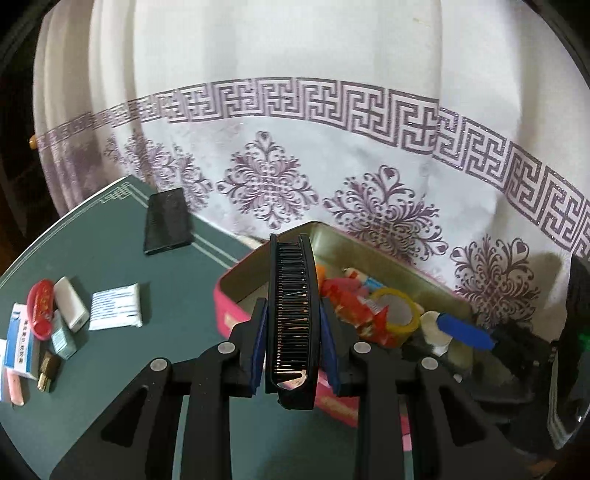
(1) How much distance separates the camera from point (391, 218), in cm? Just the number.
Solution: 21.5
(2) Compute the depth of point (298, 60) in camera coordinates. Report lengths in cm. Just the number.
Solution: 17.0
(3) Find the real distance, not the image one, between point (470, 283) and point (186, 301). Report lengths in cm. Just the number.
Solution: 33.1
(4) Is point (471, 234) nearer to the camera than point (186, 301), or the other way round?
Solution: point (471, 234)
(5) I want to know how far point (197, 275) is from the camera. Report lengths in cm. Just the number.
Solution: 27.1
(6) Give the depth of point (360, 73) relative to the camera. Report lengths in cm. Just the number.
Solution: 14.3
(7) In three-dimensional space, how far apart are point (471, 234) and point (298, 60), in cm? Just the number.
Solution: 25.1
(8) Estimate the distance from the camera to point (470, 283). Report lengths in cm. Just the number.
Solution: 19.7
